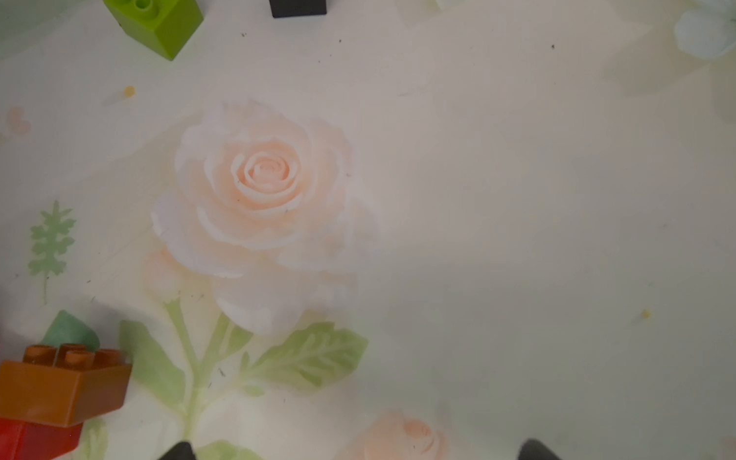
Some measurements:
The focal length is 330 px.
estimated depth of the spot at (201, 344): 15.4 cm.
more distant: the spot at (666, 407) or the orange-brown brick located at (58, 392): The spot at (666, 407).
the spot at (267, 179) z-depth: 17.7 cm.
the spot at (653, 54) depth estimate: 21.7 cm.
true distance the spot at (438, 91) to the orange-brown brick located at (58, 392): 22.4 cm.
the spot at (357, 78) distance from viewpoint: 19.8 cm.
